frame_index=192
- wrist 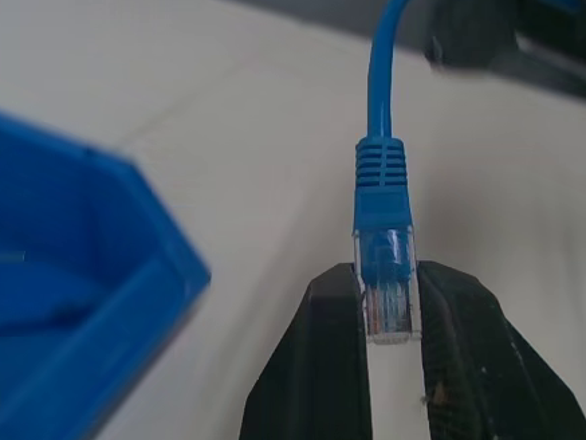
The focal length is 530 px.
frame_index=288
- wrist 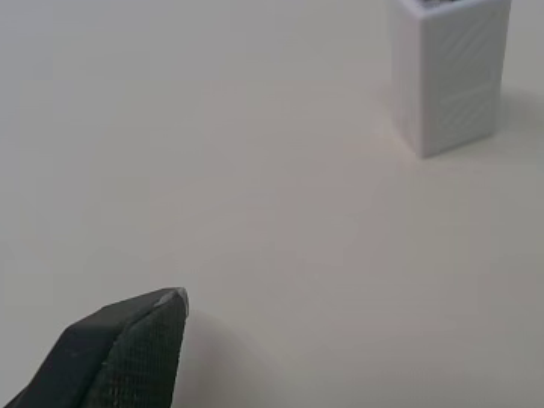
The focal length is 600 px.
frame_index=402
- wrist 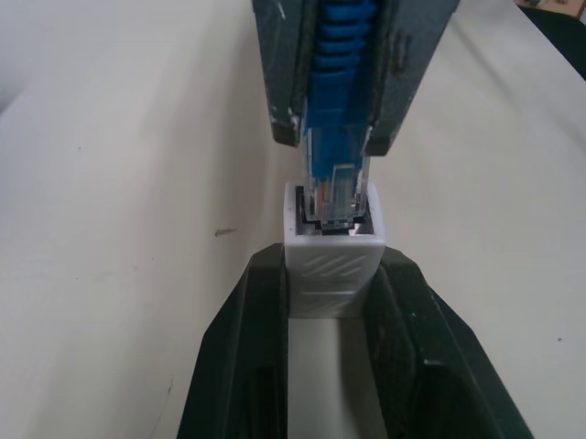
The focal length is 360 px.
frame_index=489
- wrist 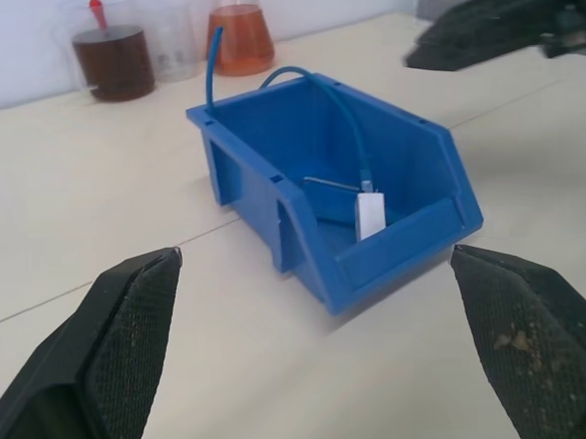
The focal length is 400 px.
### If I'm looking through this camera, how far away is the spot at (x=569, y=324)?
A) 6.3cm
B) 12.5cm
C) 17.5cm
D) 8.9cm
A)

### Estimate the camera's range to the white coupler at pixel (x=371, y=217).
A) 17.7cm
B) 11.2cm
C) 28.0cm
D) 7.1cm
C)

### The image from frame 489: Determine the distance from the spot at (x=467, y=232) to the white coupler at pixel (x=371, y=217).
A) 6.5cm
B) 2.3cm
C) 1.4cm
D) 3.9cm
A)

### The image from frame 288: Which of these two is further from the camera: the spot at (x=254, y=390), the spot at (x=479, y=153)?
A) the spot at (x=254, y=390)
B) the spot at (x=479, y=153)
B)

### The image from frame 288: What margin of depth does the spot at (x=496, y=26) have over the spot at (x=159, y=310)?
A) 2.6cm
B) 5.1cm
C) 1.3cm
A)

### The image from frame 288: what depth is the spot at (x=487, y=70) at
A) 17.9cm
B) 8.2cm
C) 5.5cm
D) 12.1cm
D)

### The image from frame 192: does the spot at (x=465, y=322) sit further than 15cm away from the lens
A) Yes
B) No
B)

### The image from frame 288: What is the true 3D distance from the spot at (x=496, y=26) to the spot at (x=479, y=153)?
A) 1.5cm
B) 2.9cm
B)

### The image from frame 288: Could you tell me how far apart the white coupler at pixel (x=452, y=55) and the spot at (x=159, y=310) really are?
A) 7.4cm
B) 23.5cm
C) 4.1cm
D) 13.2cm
A)

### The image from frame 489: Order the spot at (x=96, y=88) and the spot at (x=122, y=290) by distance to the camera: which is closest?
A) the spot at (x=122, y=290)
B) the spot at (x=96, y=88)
A)

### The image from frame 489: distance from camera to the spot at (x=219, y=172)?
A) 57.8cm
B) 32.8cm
B)

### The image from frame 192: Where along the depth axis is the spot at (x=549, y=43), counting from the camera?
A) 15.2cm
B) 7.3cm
A)

